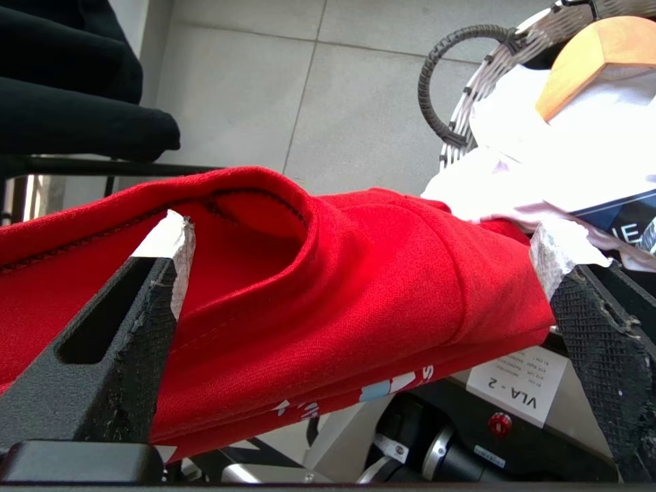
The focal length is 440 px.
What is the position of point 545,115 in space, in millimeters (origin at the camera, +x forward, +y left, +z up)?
(450, -223, 133)

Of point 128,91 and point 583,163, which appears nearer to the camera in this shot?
point 583,163

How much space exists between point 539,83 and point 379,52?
1.819 feet

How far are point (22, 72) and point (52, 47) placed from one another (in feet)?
0.13

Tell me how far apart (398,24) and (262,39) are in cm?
40.2

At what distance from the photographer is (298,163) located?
3.613ft

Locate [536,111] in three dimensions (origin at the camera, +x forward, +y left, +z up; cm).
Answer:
(45.5, -21.6, 14.0)

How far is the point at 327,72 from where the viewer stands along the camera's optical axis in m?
1.04

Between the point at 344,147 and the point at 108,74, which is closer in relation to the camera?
the point at 108,74

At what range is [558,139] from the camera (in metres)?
0.44

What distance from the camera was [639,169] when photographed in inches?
15.34

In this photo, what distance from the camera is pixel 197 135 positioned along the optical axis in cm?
133.3

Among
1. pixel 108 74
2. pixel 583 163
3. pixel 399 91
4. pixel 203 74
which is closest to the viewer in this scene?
pixel 583 163

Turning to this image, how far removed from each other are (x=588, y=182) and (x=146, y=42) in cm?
135.5

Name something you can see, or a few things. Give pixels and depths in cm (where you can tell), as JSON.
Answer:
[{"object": "garment", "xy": [368, 272]}, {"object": "white printed T-shirt", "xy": [627, 137], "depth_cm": 40.7}, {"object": "wooden hanger", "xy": [601, 54]}, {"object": "basket", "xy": [477, 82], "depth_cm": 50.0}]

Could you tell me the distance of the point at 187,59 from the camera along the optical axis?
1349mm

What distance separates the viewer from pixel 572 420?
1.728 ft

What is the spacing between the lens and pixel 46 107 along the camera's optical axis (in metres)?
0.40
